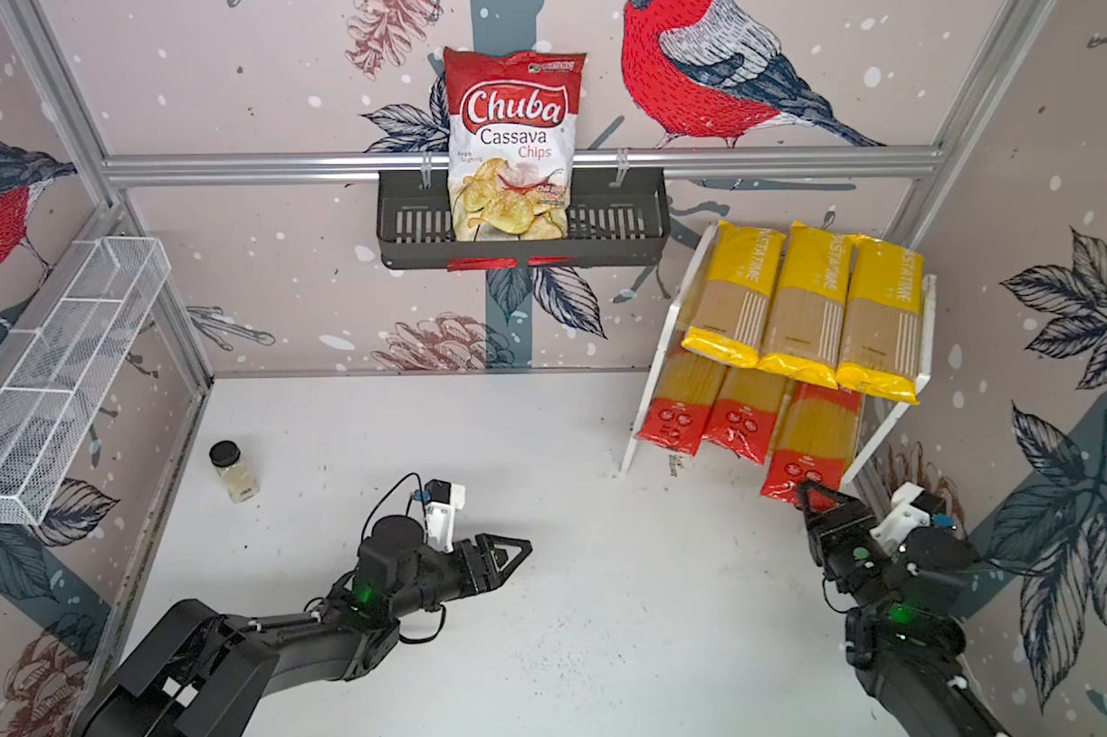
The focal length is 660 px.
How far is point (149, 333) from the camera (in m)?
1.12
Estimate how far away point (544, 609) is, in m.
0.93
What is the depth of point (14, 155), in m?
0.81
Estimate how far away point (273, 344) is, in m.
1.23
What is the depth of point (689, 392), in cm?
95.6
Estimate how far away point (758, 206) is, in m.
1.03
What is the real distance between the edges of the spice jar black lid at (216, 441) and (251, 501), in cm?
11.1
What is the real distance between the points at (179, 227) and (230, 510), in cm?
46.1
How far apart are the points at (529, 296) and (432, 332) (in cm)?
19.3
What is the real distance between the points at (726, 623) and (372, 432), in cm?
63.6
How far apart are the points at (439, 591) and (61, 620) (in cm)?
53.0
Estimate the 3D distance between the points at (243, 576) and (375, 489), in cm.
23.8
